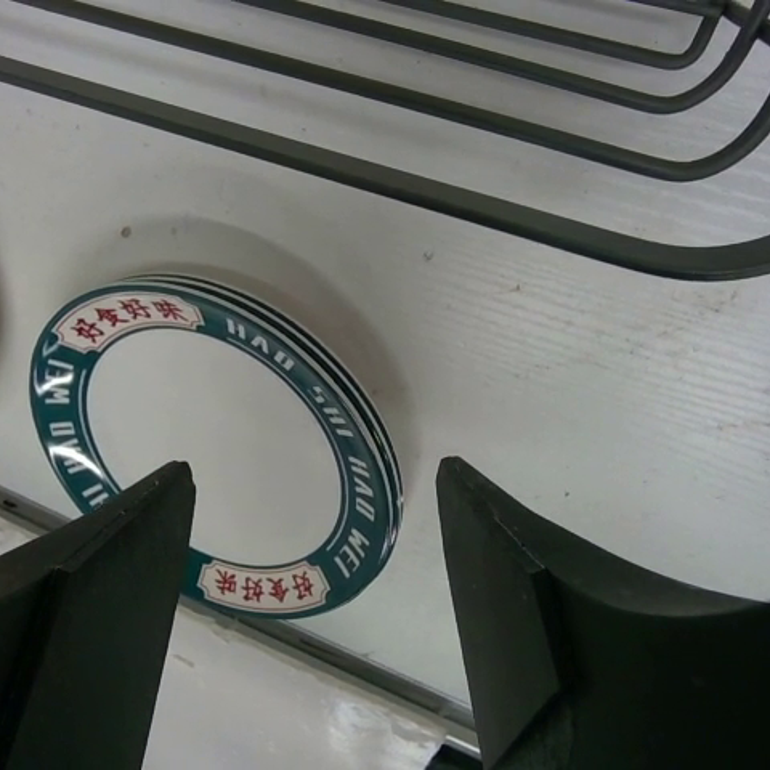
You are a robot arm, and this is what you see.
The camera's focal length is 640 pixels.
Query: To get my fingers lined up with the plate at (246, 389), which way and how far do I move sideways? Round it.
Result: left by 3 cm
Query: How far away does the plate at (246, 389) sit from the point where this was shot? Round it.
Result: approx. 27 cm
